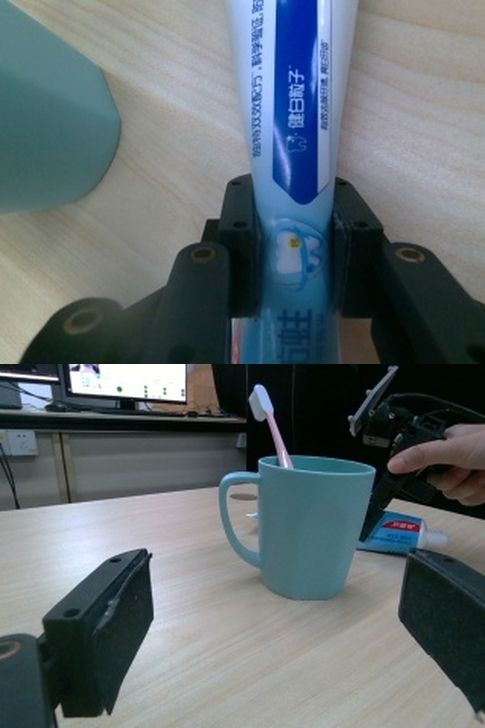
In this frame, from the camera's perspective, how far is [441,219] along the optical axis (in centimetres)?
10.2

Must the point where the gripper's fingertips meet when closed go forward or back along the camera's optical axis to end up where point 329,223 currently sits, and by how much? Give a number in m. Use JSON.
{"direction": "back", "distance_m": 0.030}

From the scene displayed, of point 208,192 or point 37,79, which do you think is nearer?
point 37,79

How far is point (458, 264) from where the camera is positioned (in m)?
0.100

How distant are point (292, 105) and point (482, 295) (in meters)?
0.084

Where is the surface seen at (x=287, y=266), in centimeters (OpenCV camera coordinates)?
(1.1, 2.0, 7.9)

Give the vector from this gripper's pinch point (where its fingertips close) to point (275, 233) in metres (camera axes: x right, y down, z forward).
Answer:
(-0.006, 0.006, -0.031)

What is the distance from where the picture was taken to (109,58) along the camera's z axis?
0.488 feet

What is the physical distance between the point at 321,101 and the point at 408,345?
5.3 cm

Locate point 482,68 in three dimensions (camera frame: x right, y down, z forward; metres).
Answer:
(0.077, -0.036, 0.101)

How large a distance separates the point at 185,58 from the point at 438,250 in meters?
0.118

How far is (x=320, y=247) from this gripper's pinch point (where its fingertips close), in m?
0.034

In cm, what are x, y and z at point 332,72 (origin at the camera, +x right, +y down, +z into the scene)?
(2.2, -2.6, 7.8)

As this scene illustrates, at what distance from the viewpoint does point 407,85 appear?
10.8cm

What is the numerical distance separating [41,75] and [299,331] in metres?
0.107

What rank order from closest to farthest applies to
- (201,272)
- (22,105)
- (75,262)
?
(201,272) → (22,105) → (75,262)

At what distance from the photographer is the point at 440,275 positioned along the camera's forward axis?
61 mm

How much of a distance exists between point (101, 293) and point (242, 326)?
0.085m

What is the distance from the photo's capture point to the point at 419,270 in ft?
0.206

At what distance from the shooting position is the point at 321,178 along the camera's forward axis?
80 millimetres

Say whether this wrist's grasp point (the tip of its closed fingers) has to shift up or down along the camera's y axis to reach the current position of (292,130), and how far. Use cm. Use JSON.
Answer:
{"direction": "up", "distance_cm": 1.8}

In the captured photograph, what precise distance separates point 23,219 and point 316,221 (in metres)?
0.145

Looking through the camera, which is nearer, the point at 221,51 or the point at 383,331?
the point at 383,331

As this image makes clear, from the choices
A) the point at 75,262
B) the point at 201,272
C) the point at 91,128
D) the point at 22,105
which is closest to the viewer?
the point at 201,272

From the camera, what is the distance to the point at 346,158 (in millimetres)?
114

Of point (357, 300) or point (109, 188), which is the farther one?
point (109, 188)

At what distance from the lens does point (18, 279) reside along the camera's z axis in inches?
6.19
